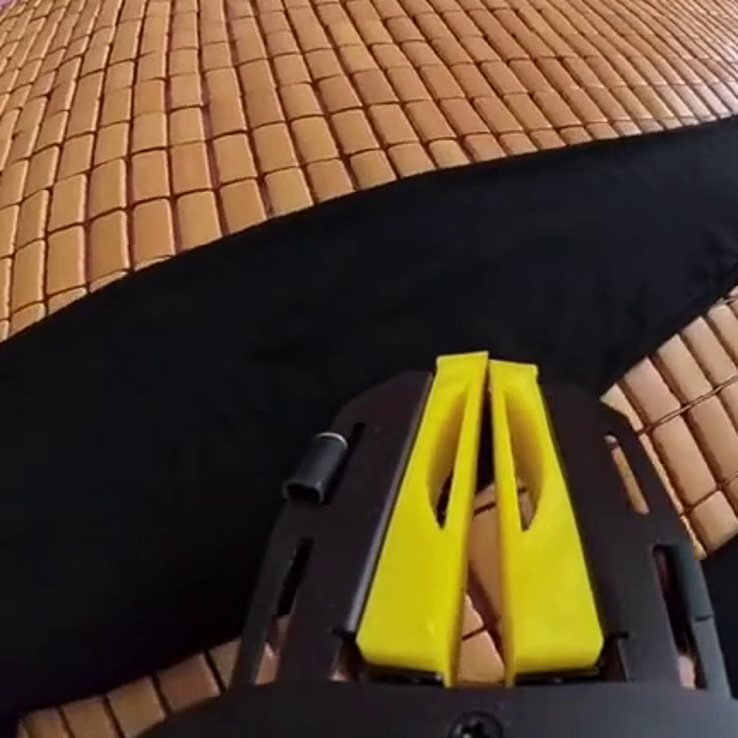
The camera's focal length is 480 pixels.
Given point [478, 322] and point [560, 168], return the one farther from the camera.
Point [560, 168] lies farther out.

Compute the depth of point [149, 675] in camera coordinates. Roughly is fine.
About 127 millimeters.

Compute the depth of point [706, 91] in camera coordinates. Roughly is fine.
Roughly 262 millimeters from the viewpoint.

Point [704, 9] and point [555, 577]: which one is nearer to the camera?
Point [555, 577].

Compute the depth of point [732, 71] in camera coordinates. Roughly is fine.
Depth: 281 millimeters.

